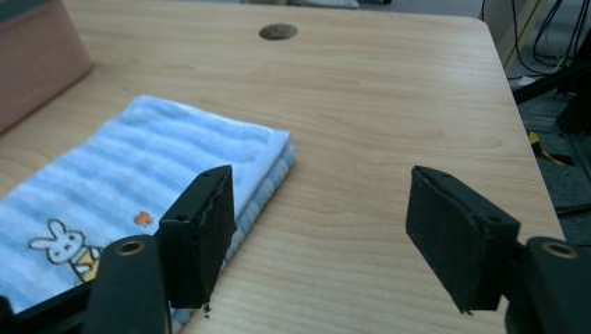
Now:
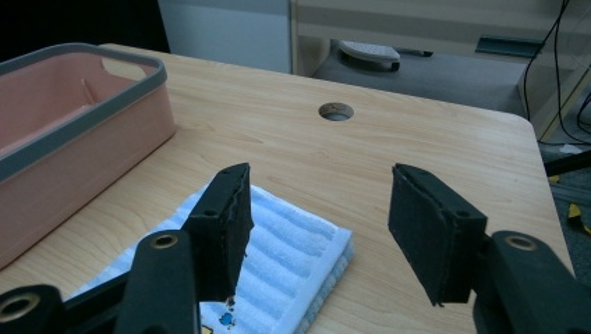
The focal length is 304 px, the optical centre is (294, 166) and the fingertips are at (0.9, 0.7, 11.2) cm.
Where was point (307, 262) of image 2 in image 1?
[239, 170]
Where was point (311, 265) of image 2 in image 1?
[243, 171]
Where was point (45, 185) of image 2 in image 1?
out of view
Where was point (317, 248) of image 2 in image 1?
[250, 153]
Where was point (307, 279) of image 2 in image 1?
[238, 186]
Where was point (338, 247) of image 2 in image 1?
[274, 149]
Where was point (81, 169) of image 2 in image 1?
out of view
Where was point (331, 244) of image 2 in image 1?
[266, 147]
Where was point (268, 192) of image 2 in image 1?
[195, 108]
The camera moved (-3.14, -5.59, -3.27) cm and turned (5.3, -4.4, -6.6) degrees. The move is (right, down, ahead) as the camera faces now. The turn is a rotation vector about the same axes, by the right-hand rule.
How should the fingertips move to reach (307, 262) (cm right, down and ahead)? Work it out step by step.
Match in image 1: (239, 170)
Lens distortion: small
Corrected for the turn = (239, 170) rotated by (-5.3, 4.4, 6.6) degrees = (261, 193)
Shift in y = 193 - 262 = -69 px
Pixels from centre = 193 - 166 = 27 px
Depth = (focal length * move down - pixels from centre * move ahead) / shift = (304 * (-5.59) - 27 * (-3.27)) / (-69) = (-1699.36 - (-88.29)) / (-69) = -1611.07 / (-69) = 23.3 cm
Right of the camera = (x - centre x) * depth / focal length = (307 - 294) * 23.3 / 304 = 1.0 cm
Down from the camera = (y - centre y) * depth / focal length = (262 - 166) * 23.3 / 304 = 7.4 cm
Offset = (right, down, depth) - fingertips = (1.0, 7.4, 23.3) - (0.9, 0.7, 11.2) = (0.1, 6.7, 12.1) cm
Between the fingers? no
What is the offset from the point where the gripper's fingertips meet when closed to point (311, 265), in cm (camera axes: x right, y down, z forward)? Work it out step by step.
Match in image 1: (243, 171)
Lens distortion: small
Corrected for the turn = (243, 171) rotated by (-5.3, 4.4, 6.6) degrees = (265, 194)
Shift in y = 194 - 265 = -71 px
Pixels from centre = 194 - 166 = 28 px
Depth = (focal length * move down - pixels from centre * move ahead) / shift = (304 * (-5.59) - 28 * (-3.27)) / (-71) = (-1699.36 - (-91.56)) / (-71) = -1607.8 / (-71) = 22.6 cm
Right of the camera = (x - centre x) * depth / focal length = (311 - 294) * 22.6 / 304 = 1.3 cm
Down from the camera = (y - centre y) * depth / focal length = (265 - 166) * 22.6 / 304 = 7.4 cm
Offset = (right, down, depth) - fingertips = (1.3, 7.4, 22.6) - (0.9, 0.7, 11.2) = (0.4, 6.7, 11.4) cm
Between the fingers? no
